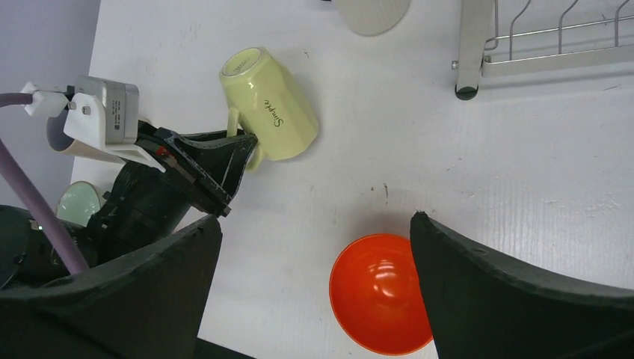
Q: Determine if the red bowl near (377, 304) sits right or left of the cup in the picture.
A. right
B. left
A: A
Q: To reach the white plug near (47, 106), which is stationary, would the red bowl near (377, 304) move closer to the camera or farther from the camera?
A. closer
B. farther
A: A
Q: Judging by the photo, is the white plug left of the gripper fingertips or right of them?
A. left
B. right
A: A
